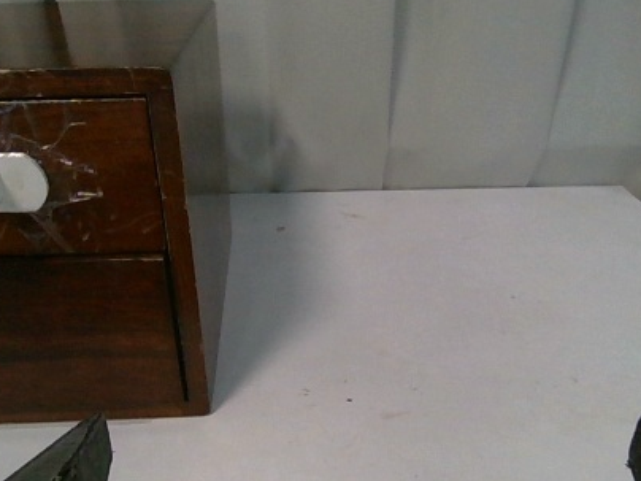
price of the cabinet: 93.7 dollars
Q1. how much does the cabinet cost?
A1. 93.7 dollars

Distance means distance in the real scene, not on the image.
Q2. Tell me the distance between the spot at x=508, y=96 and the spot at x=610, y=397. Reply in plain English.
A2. The actual distance between the spot at x=508, y=96 and the spot at x=610, y=397 is close to 34.0 centimetres.

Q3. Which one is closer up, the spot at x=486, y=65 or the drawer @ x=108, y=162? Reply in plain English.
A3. Out of the spot at x=486, y=65 and the drawer @ x=108, y=162, closest to the camera is the drawer @ x=108, y=162.

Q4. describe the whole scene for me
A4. a dark brown wooden cabinet with drawers stands on the left of a pale surface with a few small specks and marks on it. behind it is a light grey backdrop with vertical folds, and the rest of the surface is mostly empty. dark gripper tips peek in at the lower corners.

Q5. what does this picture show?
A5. it shows a small dark wooden cabinet with drawers on a mostly empty white surface, in front of a light grey backdrop.

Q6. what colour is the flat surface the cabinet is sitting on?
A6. the surface is white.

